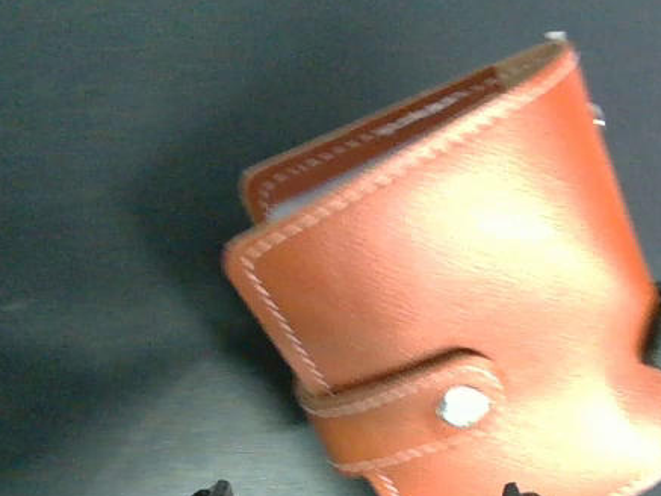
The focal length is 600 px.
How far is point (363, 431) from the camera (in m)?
0.121
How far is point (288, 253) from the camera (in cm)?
10.5
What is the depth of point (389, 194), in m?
0.103
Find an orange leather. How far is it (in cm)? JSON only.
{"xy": [478, 265], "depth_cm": 11.1}
